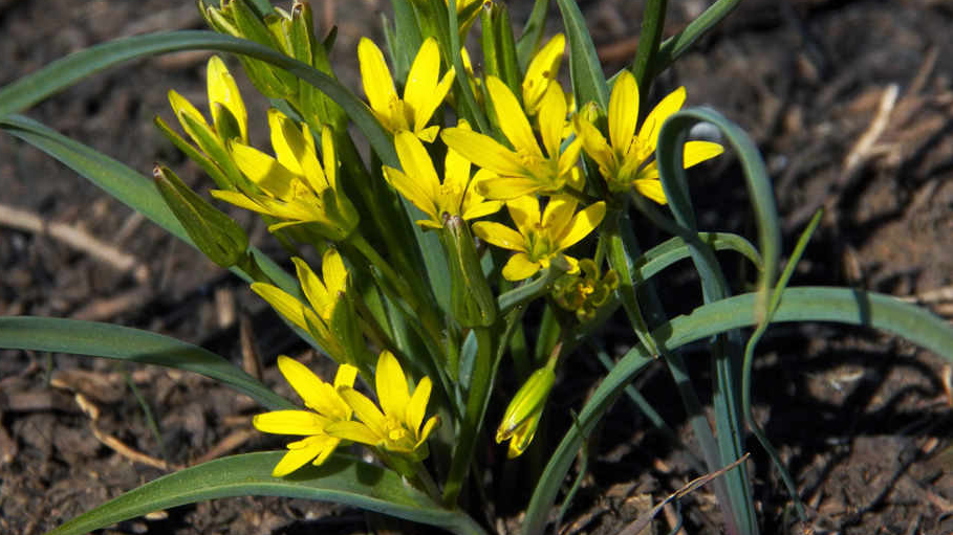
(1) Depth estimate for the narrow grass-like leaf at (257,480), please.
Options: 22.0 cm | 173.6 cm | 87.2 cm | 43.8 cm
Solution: 22.0 cm
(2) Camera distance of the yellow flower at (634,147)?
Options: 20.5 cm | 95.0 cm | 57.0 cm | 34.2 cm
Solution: 20.5 cm
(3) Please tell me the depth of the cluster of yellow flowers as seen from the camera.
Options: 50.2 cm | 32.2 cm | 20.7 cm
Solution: 20.7 cm
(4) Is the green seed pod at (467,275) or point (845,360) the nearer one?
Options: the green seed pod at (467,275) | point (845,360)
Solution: the green seed pod at (467,275)
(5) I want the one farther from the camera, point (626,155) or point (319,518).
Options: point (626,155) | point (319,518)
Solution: point (319,518)
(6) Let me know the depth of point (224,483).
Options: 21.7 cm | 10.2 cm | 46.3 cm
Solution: 21.7 cm
